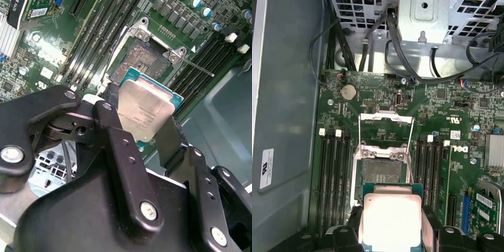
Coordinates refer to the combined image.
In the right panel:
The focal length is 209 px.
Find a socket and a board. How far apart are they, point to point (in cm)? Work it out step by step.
Socket: at (383, 173), depth ≈ 26.8 cm
Board: at (465, 113), depth ≈ 27.7 cm
Difference in the image plane ≈ 13.4 cm
Depth difference = 27.7 - 26.8 = 0.9 cm
Straight-line distance = √(difference in the image plane² + depth difference²) = √(13.4² + 0.9²) = 13.4 cm
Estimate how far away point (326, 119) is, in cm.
27.6
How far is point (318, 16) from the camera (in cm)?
25.9
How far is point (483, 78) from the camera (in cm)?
29.2
